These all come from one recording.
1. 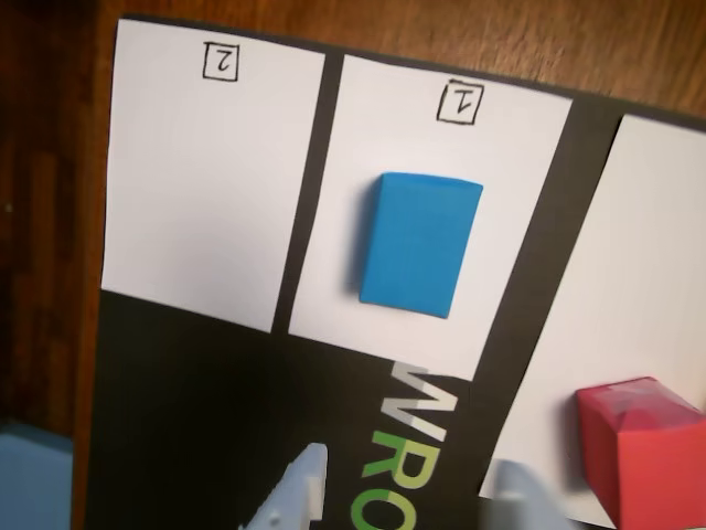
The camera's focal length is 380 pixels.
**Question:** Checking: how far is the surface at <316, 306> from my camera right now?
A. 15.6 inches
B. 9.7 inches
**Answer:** B.

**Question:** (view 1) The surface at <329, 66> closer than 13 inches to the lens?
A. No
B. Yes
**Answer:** B.

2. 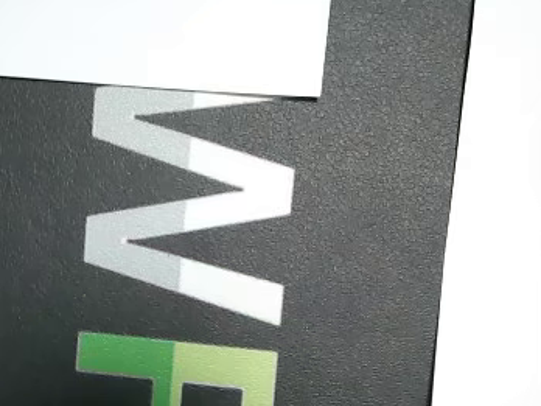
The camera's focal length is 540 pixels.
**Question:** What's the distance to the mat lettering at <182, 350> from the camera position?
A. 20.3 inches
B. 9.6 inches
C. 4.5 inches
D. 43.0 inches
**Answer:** C.

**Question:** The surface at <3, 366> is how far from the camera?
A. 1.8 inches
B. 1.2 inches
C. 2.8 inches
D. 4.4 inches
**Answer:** D.

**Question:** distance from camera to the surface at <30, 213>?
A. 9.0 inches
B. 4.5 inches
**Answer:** B.

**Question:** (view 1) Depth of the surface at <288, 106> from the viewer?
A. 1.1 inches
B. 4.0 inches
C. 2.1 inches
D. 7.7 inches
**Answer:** D.

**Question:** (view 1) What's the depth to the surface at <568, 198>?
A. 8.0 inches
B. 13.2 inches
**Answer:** A.

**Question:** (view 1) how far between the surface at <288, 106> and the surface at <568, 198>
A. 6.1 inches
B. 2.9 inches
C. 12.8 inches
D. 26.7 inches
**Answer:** A.

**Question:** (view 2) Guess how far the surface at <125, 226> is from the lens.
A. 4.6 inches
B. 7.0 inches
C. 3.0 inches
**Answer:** A.

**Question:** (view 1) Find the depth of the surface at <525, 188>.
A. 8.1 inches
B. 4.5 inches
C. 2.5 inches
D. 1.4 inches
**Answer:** A.

